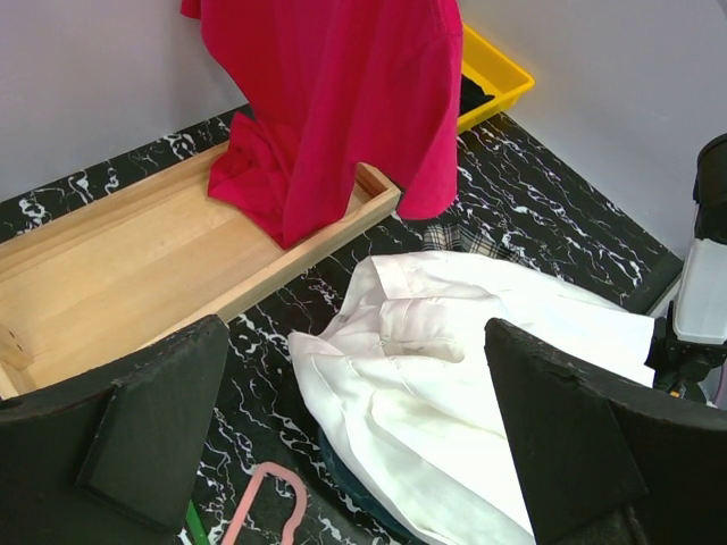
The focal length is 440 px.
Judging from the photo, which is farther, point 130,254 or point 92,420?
point 130,254

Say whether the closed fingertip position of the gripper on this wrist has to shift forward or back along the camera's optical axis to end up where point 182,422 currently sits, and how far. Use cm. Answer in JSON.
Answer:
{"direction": "back", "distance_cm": 3.9}

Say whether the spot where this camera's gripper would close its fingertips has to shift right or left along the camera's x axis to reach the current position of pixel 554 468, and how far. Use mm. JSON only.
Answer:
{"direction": "right", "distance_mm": 45}

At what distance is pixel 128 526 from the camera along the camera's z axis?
3.38 inches

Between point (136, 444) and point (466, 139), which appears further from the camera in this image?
point (466, 139)

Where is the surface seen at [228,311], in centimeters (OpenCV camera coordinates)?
(-17.8, 4.6, 57.9)

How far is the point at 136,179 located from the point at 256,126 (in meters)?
0.205

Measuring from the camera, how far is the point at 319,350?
0.456 metres

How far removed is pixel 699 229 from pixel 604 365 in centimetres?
17.9

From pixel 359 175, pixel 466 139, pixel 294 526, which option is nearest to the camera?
pixel 294 526

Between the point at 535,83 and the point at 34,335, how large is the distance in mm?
968

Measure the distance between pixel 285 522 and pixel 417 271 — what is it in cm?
32.6

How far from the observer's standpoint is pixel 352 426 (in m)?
0.424

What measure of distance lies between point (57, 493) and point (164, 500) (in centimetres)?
4.0

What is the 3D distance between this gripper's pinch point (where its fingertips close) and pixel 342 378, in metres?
0.286

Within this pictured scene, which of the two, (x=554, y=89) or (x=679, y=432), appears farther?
(x=554, y=89)

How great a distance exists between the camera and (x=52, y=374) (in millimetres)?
527

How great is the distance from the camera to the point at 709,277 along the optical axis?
469mm

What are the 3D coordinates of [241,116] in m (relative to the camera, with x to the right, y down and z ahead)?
(-0.194, -0.251, 0.690)

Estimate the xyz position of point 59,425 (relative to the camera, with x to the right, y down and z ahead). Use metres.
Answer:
(-0.045, 0.022, 0.065)

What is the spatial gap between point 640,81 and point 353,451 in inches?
30.87

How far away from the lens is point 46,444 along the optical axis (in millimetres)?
62

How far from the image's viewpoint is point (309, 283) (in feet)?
2.140

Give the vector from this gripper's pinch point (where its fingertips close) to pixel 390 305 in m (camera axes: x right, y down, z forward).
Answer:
(0.029, 0.012, 0.325)

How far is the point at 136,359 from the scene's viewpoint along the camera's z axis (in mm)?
102

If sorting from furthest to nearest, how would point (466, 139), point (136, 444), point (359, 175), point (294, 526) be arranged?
point (466, 139) > point (359, 175) > point (294, 526) > point (136, 444)

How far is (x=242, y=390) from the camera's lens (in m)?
0.562
